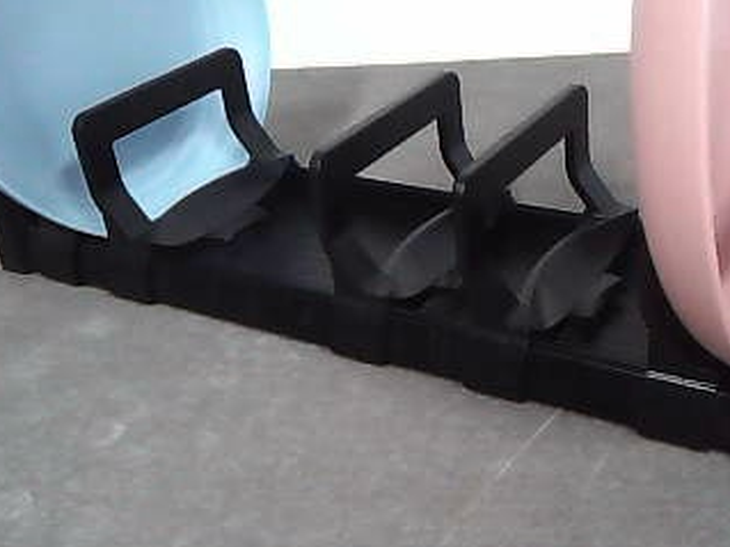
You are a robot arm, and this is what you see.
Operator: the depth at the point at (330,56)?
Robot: 29 inches
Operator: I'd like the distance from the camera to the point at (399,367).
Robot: 15 inches
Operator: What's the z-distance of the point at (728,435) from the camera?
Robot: 13 inches
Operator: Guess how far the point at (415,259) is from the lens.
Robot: 17 inches
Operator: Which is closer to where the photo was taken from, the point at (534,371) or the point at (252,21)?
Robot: the point at (534,371)
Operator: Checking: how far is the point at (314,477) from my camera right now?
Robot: 13 inches
